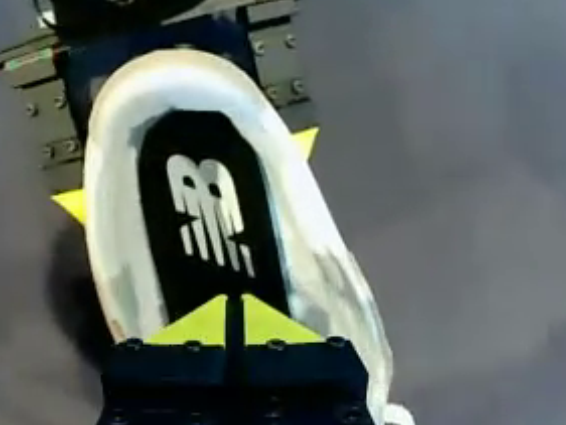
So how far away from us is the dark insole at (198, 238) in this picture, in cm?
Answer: Roughly 18.9 centimeters.
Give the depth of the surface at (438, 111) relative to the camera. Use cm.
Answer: I'd say 25.1 centimeters.
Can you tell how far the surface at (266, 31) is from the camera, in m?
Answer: I'd say 0.164 meters.
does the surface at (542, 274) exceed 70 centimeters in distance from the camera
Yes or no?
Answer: No
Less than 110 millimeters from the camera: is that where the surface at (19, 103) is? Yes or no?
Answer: No
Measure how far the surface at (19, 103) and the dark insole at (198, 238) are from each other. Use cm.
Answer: 13.2 centimeters or so.
